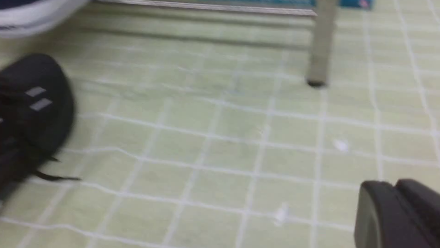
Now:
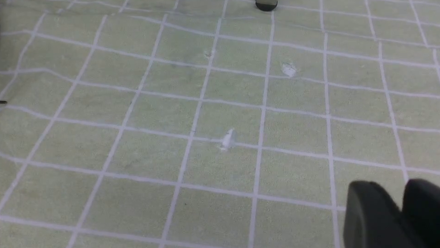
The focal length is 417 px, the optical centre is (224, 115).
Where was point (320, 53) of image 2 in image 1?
[372, 127]
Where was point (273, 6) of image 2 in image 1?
[323, 83]
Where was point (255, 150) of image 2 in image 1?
[308, 225]
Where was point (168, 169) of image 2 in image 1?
[224, 244]
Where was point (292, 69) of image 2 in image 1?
[344, 144]
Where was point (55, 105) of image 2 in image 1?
[122, 181]
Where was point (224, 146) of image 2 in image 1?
[278, 220]
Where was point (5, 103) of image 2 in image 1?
[80, 179]
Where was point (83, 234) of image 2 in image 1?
out of view
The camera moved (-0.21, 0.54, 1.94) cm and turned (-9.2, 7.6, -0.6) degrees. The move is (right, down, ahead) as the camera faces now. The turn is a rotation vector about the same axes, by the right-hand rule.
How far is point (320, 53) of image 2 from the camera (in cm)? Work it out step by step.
Match in image 1: (372, 127)
Lens distortion: small
Without the rotation = (372, 127) rotated by (9.2, -7.6, 0.6) degrees = (313, 62)
Disparity in y = 62 - 53 = 9 px, too small to triangulate
Depth ≈ 36.7 cm
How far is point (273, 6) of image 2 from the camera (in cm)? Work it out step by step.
Match in image 1: (323, 83)
Lens distortion: small
Without the rotation = (323, 83) rotated by (9.2, -7.6, 0.6) degrees = (268, 16)
Disparity in y = 16 - 6 = 10 px
Pixels from centre = 16 - 115 = -99 px
Depth = (focal length * move down - pixels from centre * move ahead) / disparity = (417 * 0.54 - (-99) * 1.94) / 10 = (225.18 - (-192.06)) / 10 = 417.24 / 10 = 41.7 cm
